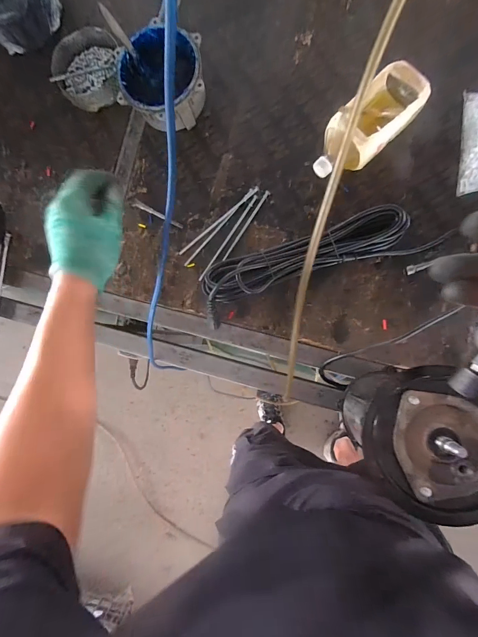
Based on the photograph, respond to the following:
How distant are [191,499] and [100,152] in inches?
55.52

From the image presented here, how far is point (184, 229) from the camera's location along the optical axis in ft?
1.977

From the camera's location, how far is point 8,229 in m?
0.626

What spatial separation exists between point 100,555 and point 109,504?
0.196 metres

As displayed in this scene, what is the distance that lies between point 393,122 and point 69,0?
2.348 feet

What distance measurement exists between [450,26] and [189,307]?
72.2cm

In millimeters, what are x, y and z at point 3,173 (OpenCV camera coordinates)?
(-487, -300, 647)

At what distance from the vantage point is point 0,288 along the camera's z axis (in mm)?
610

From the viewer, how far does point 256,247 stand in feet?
1.934

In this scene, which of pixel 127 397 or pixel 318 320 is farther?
pixel 127 397

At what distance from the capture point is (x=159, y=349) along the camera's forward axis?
1.928 ft

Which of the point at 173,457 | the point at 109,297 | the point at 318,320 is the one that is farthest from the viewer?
the point at 173,457

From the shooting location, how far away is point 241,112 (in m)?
0.616

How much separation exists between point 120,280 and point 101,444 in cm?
111.6

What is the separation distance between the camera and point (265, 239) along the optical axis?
0.592m

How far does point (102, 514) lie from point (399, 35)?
1850 millimetres

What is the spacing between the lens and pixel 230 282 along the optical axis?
0.531 meters

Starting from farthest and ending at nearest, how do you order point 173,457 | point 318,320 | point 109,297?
point 173,457 > point 109,297 > point 318,320

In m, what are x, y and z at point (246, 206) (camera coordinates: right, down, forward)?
(0.015, -0.213, 0.592)

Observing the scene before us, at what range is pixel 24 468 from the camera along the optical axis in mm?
289

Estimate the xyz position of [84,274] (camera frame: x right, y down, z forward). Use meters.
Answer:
(-0.169, -0.048, 0.342)

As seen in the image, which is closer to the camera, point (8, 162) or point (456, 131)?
point (456, 131)

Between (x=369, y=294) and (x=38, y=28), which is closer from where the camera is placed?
(x=369, y=294)
